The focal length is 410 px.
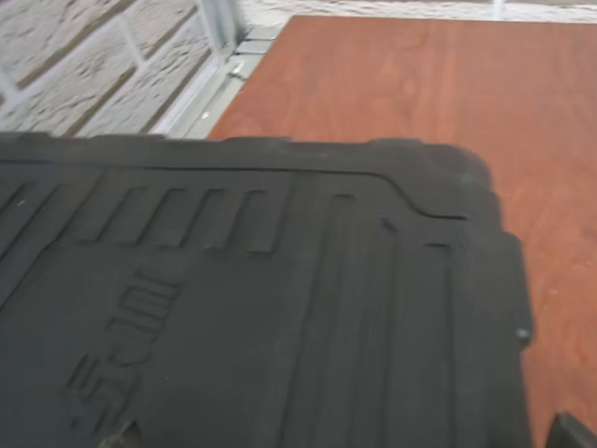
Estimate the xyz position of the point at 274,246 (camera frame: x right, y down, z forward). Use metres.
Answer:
(-0.008, 0.007, 0.152)

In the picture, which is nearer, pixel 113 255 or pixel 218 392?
pixel 218 392

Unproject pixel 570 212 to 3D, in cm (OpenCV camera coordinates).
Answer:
(16.1, -0.6, 22.4)

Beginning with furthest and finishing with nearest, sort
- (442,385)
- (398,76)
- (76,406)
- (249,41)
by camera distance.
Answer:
(249,41) → (398,76) → (76,406) → (442,385)

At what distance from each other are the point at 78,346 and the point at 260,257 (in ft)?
0.204

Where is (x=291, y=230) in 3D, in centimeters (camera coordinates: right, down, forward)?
(-0.2, 0.2, 15.6)

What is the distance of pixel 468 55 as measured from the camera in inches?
13.64

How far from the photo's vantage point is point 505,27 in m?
0.366

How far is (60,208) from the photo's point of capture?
182 millimetres

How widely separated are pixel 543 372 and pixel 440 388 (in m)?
0.097

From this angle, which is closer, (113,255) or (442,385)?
(442,385)

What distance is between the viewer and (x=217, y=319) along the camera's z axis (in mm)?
140

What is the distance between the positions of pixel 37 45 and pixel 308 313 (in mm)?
277

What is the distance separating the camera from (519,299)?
12.4 cm

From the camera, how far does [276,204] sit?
16.5cm

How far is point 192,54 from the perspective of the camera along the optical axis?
44.8cm

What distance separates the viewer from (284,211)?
16.1cm

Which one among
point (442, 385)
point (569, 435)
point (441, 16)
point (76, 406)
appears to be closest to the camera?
point (569, 435)

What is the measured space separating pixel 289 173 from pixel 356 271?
5.6 centimetres

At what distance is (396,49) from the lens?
0.370 m

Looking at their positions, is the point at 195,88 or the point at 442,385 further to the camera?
the point at 195,88

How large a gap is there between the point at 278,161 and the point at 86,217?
0.079 meters
